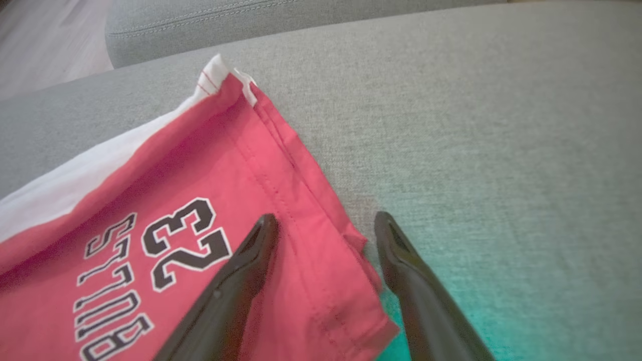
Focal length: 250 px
Camera distance of point 511,60? Report lengths in cm.
14.1 cm
point 508,142 or point 582,21 nearer to camera
Point 508,142
Which of these is closer to the viewer: point 116,42 or point 522,13?
Point 522,13
Distance of point 536,136 from the lens? Report lengths in cm.
11.1 cm
Point 397,107 — depth? Report lengths in cm.
12.8 cm
Point 582,21 is how far from point 397,107? Report lengths in cm.
15.3 cm
